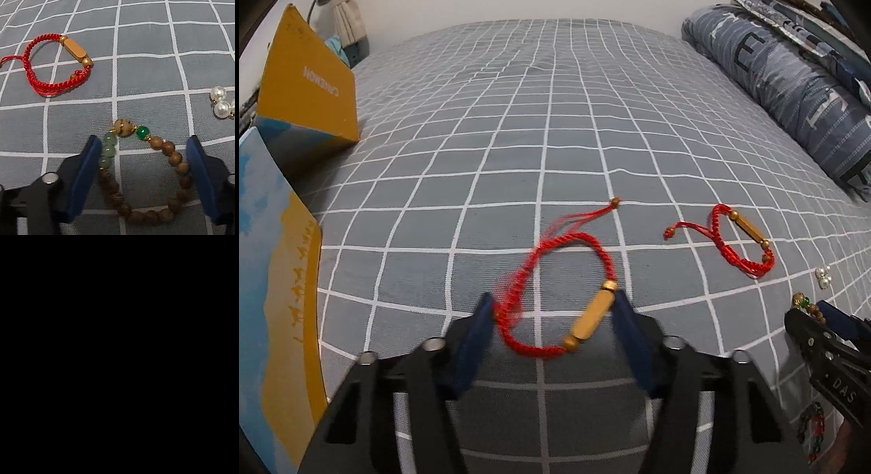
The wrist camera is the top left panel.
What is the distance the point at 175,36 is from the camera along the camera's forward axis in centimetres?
15.4

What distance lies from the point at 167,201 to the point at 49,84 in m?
0.11

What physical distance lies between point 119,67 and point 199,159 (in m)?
0.09

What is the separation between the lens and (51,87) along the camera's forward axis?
0.445ft

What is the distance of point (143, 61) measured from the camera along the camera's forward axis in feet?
0.48

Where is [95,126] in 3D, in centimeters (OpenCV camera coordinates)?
(-1.5, 0.6, 12.9)

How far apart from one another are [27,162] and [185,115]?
11.1 centimetres

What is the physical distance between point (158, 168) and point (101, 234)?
0.174ft

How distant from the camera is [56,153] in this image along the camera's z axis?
4.93 inches

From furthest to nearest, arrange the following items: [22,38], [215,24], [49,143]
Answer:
[22,38], [215,24], [49,143]

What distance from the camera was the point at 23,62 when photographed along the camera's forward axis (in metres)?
0.15

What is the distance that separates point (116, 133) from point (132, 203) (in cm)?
4.5

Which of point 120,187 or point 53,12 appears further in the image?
point 53,12

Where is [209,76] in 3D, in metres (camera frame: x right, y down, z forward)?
(0.068, -0.030, 0.134)

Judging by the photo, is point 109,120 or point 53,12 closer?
point 109,120

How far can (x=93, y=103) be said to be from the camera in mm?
136

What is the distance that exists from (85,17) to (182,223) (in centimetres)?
19.3

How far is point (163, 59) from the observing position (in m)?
0.14

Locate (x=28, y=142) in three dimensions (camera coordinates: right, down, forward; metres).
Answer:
(-0.063, 0.019, 0.130)

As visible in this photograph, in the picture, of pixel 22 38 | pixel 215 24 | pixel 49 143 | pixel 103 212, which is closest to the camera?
pixel 103 212

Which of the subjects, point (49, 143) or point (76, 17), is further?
point (76, 17)

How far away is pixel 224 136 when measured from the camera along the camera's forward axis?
4.52 inches

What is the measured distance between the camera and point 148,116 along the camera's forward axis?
0.13 meters
